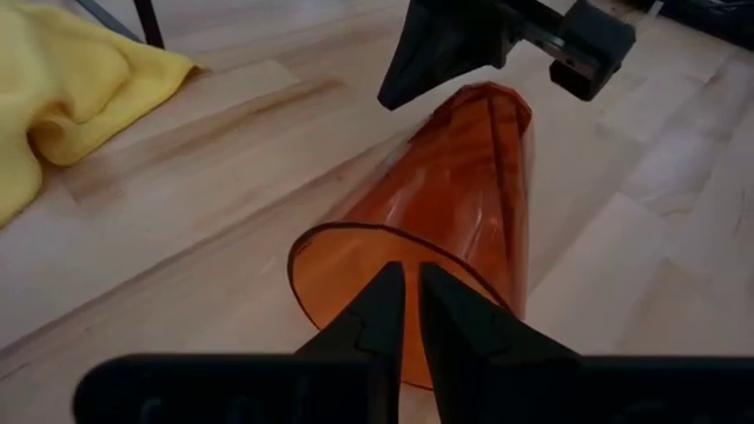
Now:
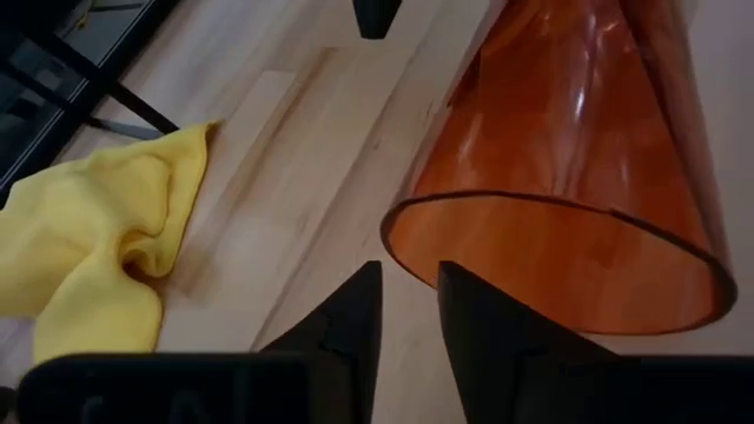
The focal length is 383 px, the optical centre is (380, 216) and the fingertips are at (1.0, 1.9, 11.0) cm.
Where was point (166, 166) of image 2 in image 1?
[128, 70]
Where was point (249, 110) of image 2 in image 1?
[241, 79]
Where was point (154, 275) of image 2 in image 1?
[52, 159]
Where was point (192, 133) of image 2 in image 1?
[174, 61]
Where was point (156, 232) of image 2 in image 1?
[78, 119]
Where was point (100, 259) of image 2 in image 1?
[13, 107]
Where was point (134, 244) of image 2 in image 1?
[56, 117]
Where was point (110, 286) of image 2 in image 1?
[4, 134]
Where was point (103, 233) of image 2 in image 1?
[30, 87]
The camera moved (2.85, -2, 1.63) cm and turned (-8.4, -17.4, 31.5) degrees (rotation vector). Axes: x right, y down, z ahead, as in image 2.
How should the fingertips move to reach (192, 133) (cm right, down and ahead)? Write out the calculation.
In image 1: (174, 61)
Lens distortion: small
Without the rotation = (174, 61) rotated by (8.4, 17.4, -31.5) degrees = (238, 113)
Parallax in x = 238 - 192 = 46 px
Pixels from centre = 238 - 380 = -142 px
Depth = (focal length * move right - pixels from centre * move ahead) / parallax = (383 * 2.85 - (-142) * 1.63) / 46 = (1091.55 - (-231.46)) / 46 = 1323.01 / 46 = 28.8 cm
Right of the camera = (x - centre x) * depth / focal length = (192 - 380) * 28.8 / 383 = -14.1 cm
Down from the camera = (y - centre y) * depth / focal length = (133 - 216) * 28.8 / 383 = -6.2 cm
Offset = (right, down, depth) - fingertips = (-14.1, -6.2, 28.8) - (1.0, 1.9, 11.0) = (-15.1, -8.1, 17.8) cm
Would closing now pinch that exact spot? no
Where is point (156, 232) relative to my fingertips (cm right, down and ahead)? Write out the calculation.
In image 1: (78, 119)
Lens distortion: small
Without the rotation = (78, 119) rotated by (8.4, 17.4, -31.5) degrees = (209, 202)
Parallax in x = 209 - 156 = 53 px
Pixels from centre = 209 - 380 = -171 px
Depth = (focal length * move right - pixels from centre * move ahead) / parallax = (383 * 2.85 - (-171) * 1.63) / 53 = (1091.55 - (-278.73)) / 53 = 1370.28 / 53 = 25.9 cm
Right of the camera = (x - centre x) * depth / focal length = (156 - 380) * 25.9 / 383 = -15.1 cm
Down from the camera = (y - centre y) * depth / focal length = (232 - 216) * 25.9 / 383 = 1.1 cm
Offset = (right, down, depth) - fingertips = (-15.1, 1.1, 25.9) - (1.0, 1.9, 11.0) = (-16.1, -0.8, 14.9) cm
Would closing now pinch that exact spot? no
